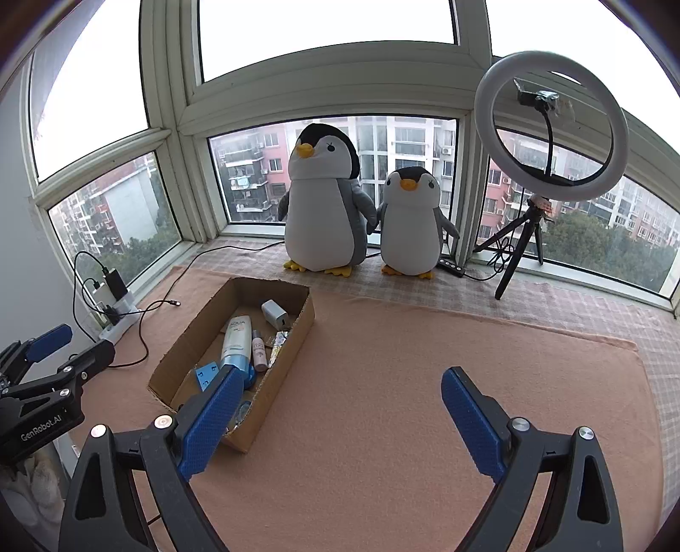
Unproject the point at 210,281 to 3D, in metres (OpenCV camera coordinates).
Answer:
(-0.307, -0.033, 0.560)

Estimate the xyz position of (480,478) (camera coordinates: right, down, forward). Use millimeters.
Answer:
(165, 217, 222)

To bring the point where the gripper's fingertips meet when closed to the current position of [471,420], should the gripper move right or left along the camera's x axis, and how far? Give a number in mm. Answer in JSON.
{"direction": "right", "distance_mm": 44}

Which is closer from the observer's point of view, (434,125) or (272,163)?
(434,125)

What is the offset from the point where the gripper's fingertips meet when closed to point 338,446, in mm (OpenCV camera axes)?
(-5, 145, 152)

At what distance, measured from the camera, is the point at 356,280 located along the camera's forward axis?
0.526 m

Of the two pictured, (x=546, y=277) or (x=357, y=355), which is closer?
(x=357, y=355)

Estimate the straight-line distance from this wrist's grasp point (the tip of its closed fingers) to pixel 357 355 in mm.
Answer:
262

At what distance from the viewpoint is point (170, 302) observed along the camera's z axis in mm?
497

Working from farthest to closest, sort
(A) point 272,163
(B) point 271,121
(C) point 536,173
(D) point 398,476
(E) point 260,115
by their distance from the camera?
1. (A) point 272,163
2. (B) point 271,121
3. (E) point 260,115
4. (C) point 536,173
5. (D) point 398,476

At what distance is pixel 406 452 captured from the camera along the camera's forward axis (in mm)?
267

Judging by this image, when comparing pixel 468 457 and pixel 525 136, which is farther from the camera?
pixel 525 136

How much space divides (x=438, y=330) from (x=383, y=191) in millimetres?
269

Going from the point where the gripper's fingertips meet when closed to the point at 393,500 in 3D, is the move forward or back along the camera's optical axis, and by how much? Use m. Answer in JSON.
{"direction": "forward", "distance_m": 0.093}

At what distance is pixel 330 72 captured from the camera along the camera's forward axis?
0.348 m

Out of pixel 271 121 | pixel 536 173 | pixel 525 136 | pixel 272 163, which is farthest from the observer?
pixel 272 163

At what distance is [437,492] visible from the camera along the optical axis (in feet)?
0.726

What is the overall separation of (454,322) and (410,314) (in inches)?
3.10

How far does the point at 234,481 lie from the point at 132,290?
0.556m

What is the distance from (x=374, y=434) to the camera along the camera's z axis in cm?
28.9

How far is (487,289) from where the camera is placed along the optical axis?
474 millimetres

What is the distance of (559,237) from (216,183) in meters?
0.925

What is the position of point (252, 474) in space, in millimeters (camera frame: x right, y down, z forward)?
(-108, 217, 252)

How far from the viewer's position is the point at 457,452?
255 mm

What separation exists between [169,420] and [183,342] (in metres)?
0.348

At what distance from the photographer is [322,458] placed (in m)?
0.270

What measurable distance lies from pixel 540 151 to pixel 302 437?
2.197 ft
